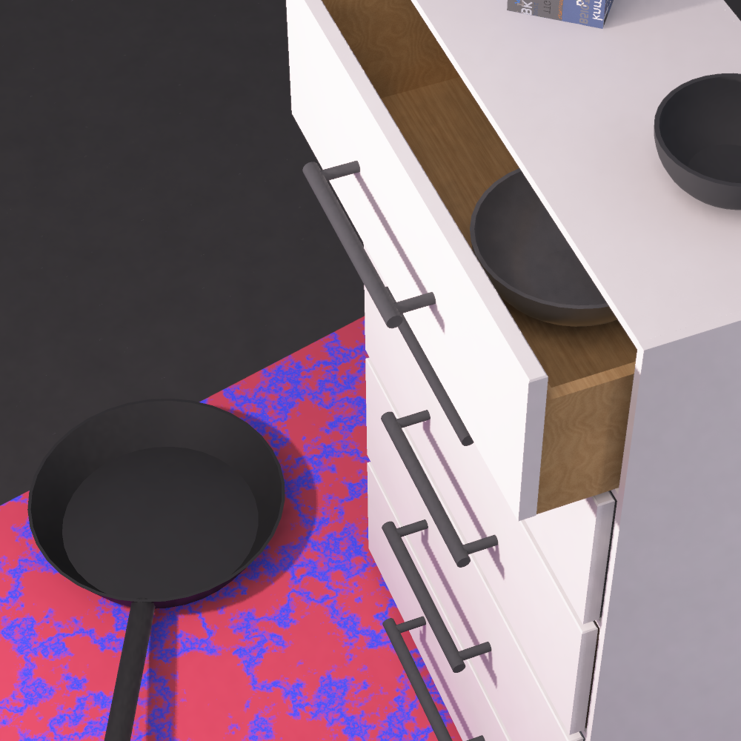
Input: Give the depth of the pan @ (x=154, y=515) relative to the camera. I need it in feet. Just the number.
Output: 6.4
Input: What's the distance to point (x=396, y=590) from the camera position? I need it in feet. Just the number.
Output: 6.1
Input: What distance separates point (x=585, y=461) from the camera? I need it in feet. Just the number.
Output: 4.0
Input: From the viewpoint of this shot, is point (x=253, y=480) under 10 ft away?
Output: yep
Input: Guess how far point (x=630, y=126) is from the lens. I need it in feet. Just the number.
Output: 4.1
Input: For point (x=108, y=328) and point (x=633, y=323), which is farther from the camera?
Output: point (x=108, y=328)
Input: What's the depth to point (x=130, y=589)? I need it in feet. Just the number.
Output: 6.2
